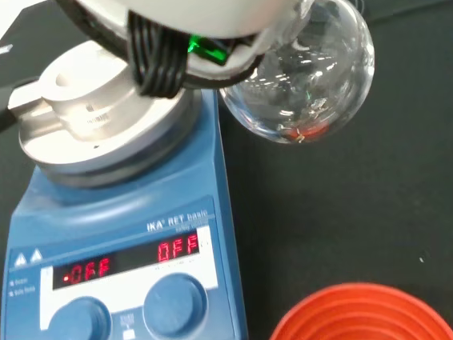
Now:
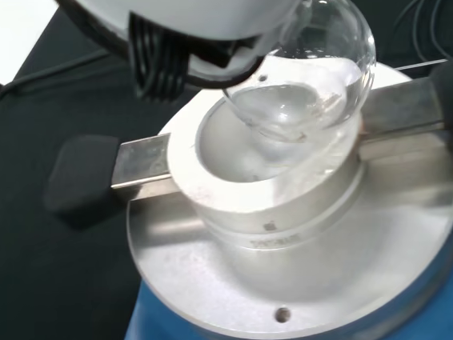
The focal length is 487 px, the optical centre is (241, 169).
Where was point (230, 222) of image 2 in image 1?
[70, 109]
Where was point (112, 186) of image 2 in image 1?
[8, 107]
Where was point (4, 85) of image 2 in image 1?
out of view
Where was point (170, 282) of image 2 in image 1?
[41, 150]
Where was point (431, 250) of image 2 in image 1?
[168, 109]
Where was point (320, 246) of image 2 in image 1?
[120, 119]
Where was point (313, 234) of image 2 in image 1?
[115, 114]
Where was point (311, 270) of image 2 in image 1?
[114, 129]
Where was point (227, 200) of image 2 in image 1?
[66, 95]
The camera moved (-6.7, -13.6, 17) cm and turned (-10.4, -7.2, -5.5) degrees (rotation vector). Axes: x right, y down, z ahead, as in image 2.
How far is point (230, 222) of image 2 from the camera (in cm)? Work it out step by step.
Same point in image 1: (70, 109)
Lens distortion: small
Corrected for the turn = (70, 109) rotated by (10.4, 7.2, 5.5) degrees = (141, 6)
Disparity in y = 6 - 222 = -216 px
Pixels from centre = 6 - 169 = -163 px
Depth = (focal length · move down - pixels from centre · move ahead) / disparity = (487 · (-13.6) - (-163) · 17) / (-216) = (-6623.2 - (-2771)) / (-216) = -3852.2 / (-216) = 17.8 cm
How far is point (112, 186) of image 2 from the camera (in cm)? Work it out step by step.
Same point in image 1: (8, 107)
Lens distortion: small
Corrected for the turn = (8, 107) rotated by (10.4, 7.2, 5.5) degrees = (82, 0)
Disparity in y = 0 - 186 = -186 px
Pixels from centre = 0 - 169 = -169 px
Depth = (focal length · move down - pixels from centre · move ahead) / disparity = (487 · (-13.6) - (-169) · 17) / (-186) = (-6623.2 - (-2873)) / (-186) = -3750.2 / (-186) = 20.2 cm
